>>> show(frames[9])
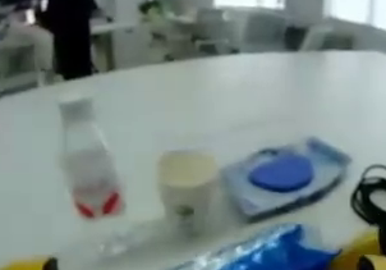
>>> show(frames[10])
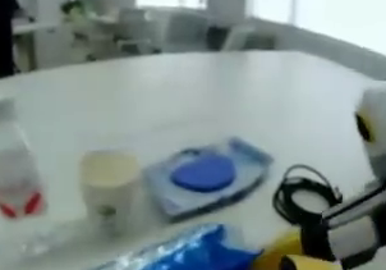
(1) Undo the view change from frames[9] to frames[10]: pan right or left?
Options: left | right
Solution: left
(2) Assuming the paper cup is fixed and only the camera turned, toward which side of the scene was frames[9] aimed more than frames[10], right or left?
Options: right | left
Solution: left
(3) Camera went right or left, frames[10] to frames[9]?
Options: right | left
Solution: left
